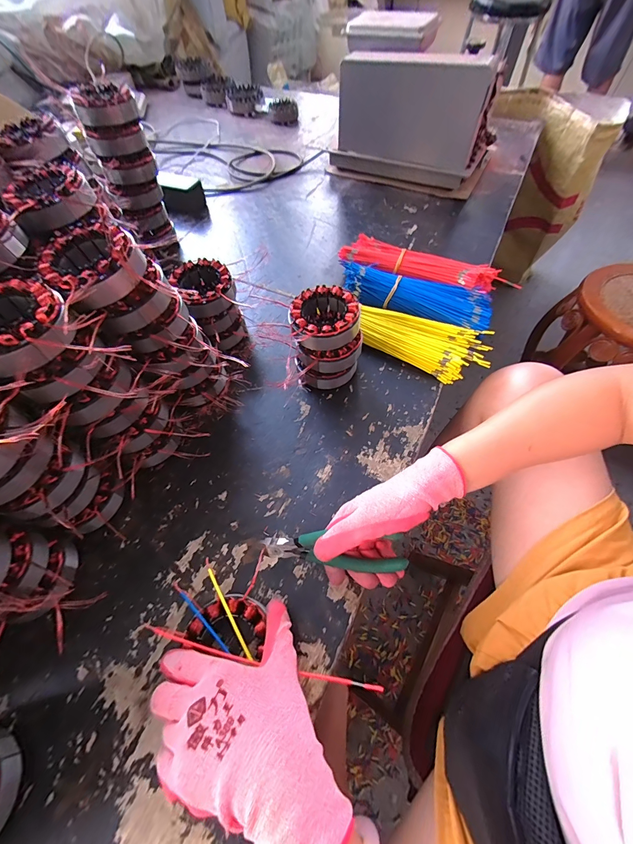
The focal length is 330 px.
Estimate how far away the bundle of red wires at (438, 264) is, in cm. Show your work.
Opposite edges: (345, 246), (520, 288)
Real size ≈ 31.8 cm
Apparent size = √((520 - 345)² + (288 - 246)²) = 180 px
Distance from the camera = focal length · real size / apparent size = 330 · 31.8 / 180 = 58.3 cm
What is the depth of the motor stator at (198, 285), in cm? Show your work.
Opposite edges: (184, 262), (220, 314)
Real size ≈ 8.8 cm
Apparent size = √((220 - 184)² + (314 - 262)²) = 63 px
Distance from the camera = focal length · real size / apparent size = 330 · 8.8 / 63 = 46.1 cm
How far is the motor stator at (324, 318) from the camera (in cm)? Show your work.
Opposite edges: (289, 318), (360, 318)
Real size ≈ 9.2 cm
Apparent size = 360 - 289 = 71 px
Distance from the camera = focal length · real size / apparent size = 330 · 9.2 / 71 = 42.8 cm
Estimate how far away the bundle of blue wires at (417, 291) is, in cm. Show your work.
Opposite edges: (344, 279), (491, 314)
Real size ≈ 25.1 cm
Apparent size = √((491 - 344)² + (314 - 279)²) = 151 px
Distance from the camera = focal length · real size / apparent size = 330 · 25.1 / 151 = 54.9 cm
